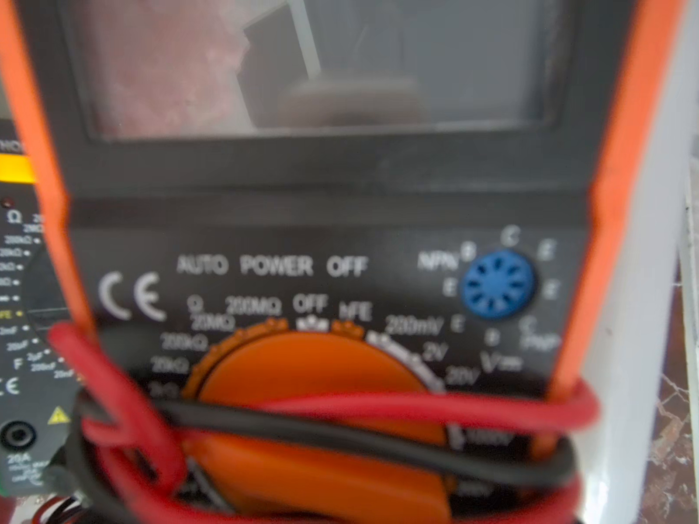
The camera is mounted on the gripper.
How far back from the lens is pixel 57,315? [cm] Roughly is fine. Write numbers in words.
nine centimetres
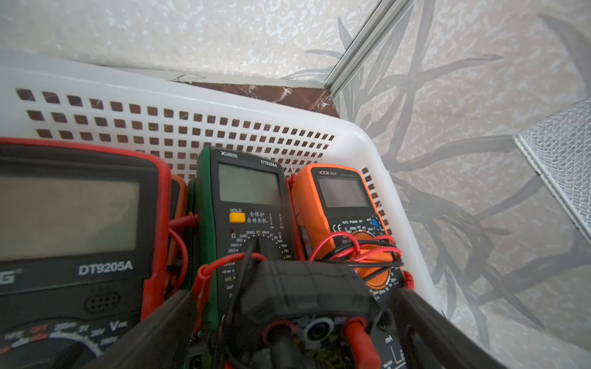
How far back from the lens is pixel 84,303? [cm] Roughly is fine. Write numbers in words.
ten centimetres
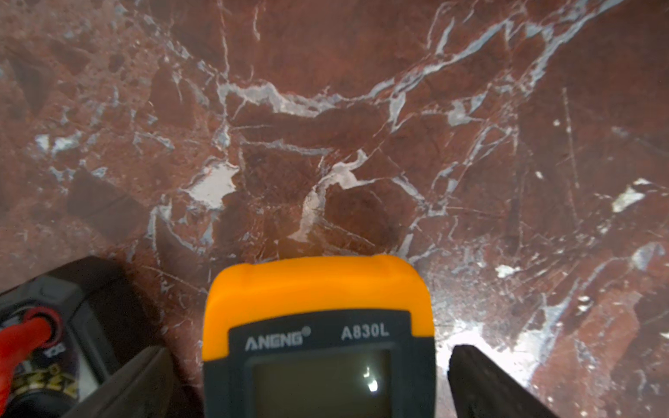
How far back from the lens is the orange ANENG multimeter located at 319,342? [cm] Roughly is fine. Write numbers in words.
eight centimetres
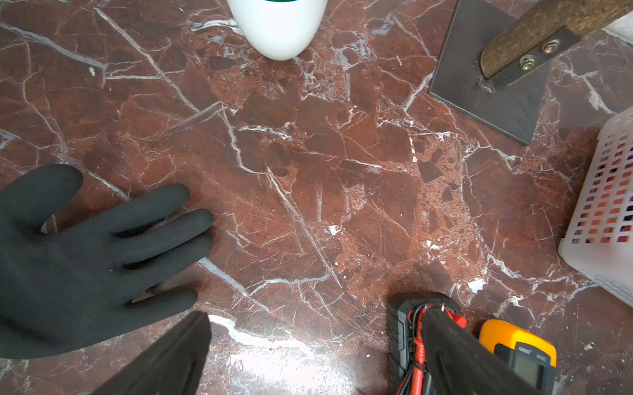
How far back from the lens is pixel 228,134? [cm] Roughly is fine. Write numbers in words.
twenty-three centimetres
